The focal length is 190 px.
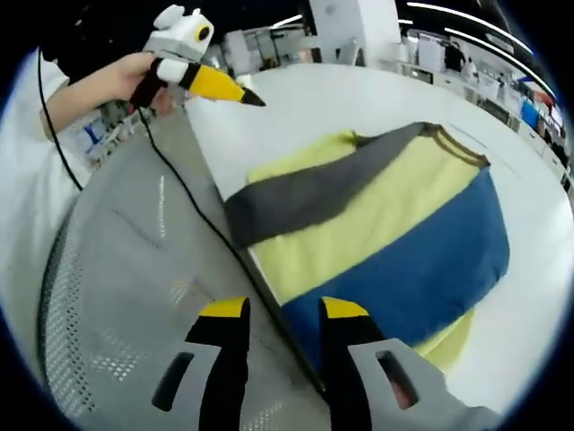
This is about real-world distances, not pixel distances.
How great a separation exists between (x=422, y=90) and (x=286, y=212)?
2.899 ft

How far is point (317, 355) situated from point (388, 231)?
0.14 metres

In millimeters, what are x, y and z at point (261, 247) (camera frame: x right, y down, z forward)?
(-23, 33, 200)

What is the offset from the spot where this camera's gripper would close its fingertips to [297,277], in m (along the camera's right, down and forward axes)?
(0.002, 0.002, 0.043)

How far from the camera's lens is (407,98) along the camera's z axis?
0.45 m

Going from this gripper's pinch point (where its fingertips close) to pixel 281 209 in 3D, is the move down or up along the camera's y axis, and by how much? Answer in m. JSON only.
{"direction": "up", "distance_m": 0.062}

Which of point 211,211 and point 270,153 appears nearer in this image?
point 211,211

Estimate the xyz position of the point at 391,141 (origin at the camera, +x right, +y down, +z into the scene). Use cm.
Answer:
(17.5, -12.0, 25.5)

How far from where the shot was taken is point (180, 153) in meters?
0.42

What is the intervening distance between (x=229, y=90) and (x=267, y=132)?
0.883ft

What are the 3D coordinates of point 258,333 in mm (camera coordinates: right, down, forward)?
(-23, 110, 152)

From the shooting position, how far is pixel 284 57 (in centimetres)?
420.8

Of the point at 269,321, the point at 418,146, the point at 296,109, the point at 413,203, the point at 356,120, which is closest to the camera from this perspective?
the point at 269,321

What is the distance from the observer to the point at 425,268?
142 mm

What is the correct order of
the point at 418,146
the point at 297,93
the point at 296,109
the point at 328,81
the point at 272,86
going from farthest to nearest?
the point at 272,86 > the point at 328,81 > the point at 297,93 > the point at 296,109 > the point at 418,146

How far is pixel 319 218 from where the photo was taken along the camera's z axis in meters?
0.20

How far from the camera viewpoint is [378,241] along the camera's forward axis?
0.576 feet

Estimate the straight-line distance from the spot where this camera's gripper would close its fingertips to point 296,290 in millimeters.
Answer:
37

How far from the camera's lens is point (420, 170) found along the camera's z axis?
0.740 ft

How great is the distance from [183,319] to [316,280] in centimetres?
14.5

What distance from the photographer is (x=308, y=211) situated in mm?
210

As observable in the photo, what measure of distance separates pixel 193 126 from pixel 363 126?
0.56 metres

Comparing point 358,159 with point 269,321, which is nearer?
point 269,321

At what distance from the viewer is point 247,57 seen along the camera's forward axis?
164.17 inches

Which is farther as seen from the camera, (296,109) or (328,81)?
(328,81)

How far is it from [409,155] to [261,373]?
350 mm

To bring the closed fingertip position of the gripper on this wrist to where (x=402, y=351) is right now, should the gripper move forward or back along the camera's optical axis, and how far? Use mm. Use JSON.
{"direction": "back", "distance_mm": 84}
